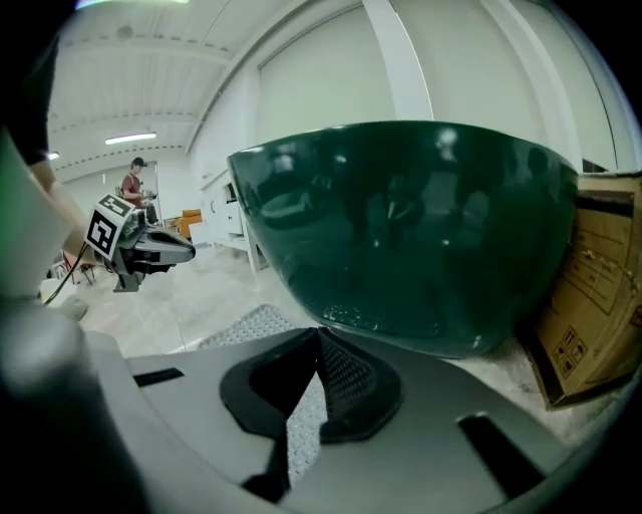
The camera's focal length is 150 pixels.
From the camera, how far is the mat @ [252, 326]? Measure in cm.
50.9 centimetres
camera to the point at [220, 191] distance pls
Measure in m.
1.063 metres
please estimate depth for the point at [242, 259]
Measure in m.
1.330 metres
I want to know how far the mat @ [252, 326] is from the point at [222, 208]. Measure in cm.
104.7 centimetres
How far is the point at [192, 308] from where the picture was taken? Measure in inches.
24.3 inches
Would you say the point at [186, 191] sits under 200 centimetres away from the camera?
no
